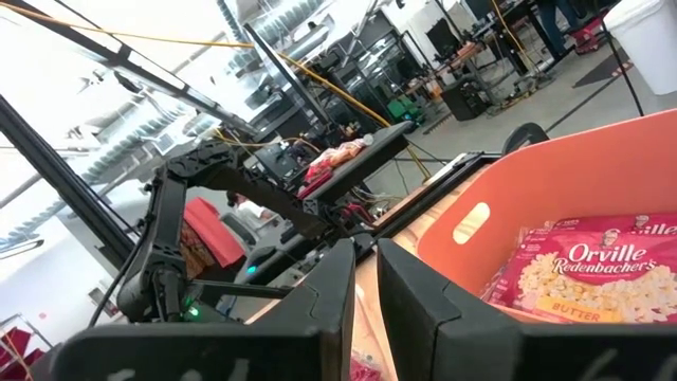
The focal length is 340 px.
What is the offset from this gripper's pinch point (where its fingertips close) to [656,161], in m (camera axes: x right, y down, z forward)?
(0.253, -0.043, 0.170)

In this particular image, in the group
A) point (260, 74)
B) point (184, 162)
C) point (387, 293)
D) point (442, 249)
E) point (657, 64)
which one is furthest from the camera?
point (260, 74)

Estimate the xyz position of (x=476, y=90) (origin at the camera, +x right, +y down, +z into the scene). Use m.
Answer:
(1.740, -1.255, 4.240)

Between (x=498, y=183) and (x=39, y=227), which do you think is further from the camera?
(x=39, y=227)

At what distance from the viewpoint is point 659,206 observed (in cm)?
29.6

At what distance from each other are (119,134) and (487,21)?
457.9 cm

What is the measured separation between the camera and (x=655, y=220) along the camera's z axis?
29.7 cm

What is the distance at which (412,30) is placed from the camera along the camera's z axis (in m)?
4.732

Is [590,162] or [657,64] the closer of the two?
[590,162]

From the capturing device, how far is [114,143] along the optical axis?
406.3 cm

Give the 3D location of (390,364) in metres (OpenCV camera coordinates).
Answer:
(0.069, 0.221, 0.435)

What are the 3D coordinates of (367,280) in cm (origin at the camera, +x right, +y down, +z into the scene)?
(5.9, 17.0, 65.4)

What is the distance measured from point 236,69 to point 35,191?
2.646m

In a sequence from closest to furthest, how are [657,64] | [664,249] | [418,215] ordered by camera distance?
[664,249]
[418,215]
[657,64]

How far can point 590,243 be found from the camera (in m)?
0.320

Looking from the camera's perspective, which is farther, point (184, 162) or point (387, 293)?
point (184, 162)

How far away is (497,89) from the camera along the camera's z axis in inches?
166.40

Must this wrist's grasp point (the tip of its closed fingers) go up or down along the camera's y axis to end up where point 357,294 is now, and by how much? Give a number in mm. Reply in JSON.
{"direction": "down", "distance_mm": 173}

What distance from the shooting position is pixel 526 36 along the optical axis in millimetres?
4087

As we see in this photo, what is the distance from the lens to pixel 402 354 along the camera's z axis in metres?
0.080

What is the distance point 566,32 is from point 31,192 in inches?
238.72

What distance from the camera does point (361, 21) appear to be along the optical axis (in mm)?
4772

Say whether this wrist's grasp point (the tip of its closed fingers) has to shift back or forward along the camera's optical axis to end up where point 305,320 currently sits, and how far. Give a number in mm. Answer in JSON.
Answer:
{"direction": "back", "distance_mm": 50}

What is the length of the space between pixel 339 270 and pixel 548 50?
16.366ft

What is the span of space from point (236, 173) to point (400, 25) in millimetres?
4877

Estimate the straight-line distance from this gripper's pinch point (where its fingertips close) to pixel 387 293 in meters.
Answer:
0.021

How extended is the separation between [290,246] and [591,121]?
270.7 cm
